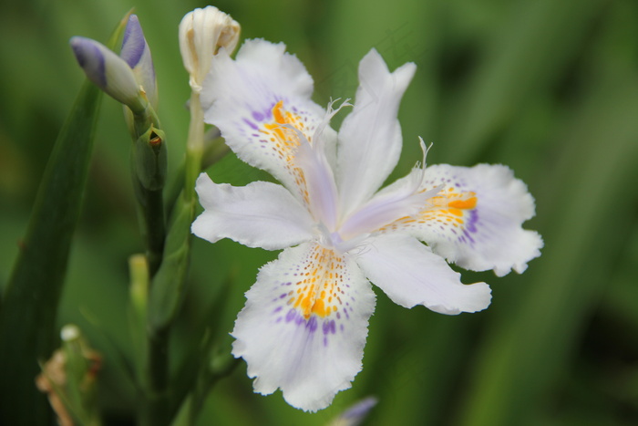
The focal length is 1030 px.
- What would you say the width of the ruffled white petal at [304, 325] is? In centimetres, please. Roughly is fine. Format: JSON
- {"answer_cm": 2}
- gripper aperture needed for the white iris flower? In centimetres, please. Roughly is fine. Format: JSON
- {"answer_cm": 5}
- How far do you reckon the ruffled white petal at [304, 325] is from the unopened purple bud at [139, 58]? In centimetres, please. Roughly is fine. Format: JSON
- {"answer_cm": 5}
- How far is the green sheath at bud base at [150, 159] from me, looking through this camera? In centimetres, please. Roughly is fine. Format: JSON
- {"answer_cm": 15}
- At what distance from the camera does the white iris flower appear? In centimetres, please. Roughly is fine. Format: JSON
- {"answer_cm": 17}
